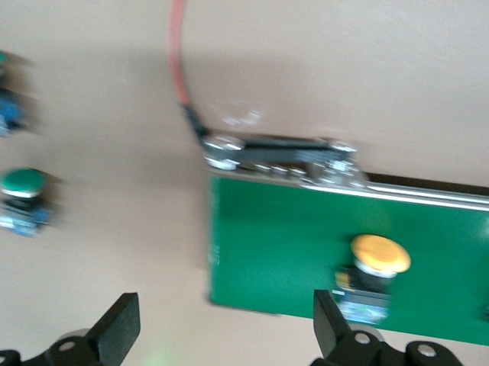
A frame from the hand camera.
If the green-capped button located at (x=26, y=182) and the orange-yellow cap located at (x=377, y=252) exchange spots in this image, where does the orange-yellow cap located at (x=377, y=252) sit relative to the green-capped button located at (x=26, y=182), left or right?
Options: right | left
left
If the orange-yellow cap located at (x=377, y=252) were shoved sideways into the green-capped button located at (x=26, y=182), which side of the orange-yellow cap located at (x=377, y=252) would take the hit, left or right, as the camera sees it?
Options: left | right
left
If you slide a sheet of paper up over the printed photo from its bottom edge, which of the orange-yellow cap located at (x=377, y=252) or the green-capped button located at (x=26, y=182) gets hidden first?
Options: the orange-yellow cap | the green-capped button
the orange-yellow cap
